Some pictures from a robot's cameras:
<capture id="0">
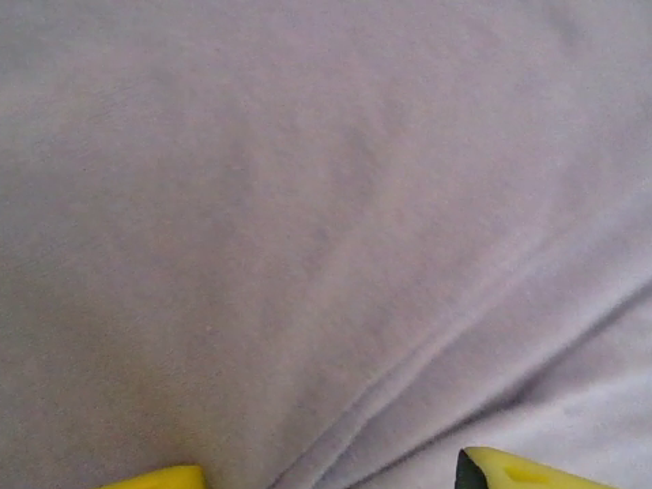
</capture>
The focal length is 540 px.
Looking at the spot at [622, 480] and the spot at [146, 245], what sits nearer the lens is the spot at [146, 245].
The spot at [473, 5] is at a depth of 11.8 centimeters.
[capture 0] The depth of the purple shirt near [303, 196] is 10.2 centimeters.
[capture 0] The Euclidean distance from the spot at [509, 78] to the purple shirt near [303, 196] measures 5.8 centimeters.
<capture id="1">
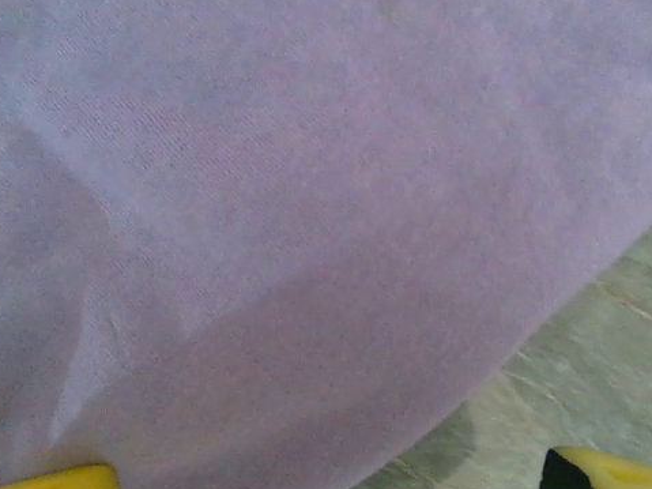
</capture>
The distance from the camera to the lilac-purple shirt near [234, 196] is 10.0 centimeters.
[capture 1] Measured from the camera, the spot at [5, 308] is 9.3 centimeters away.
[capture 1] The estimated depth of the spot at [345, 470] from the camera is 10.5 centimeters.
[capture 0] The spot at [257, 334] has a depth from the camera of 9.8 centimeters.
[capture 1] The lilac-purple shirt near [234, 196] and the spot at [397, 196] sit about 3.1 centimeters from each other.
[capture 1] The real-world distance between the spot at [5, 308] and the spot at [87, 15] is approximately 5.4 centimeters.
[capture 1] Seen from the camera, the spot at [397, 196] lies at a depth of 10.5 centimeters.
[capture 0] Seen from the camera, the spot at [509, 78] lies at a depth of 12.3 centimeters.
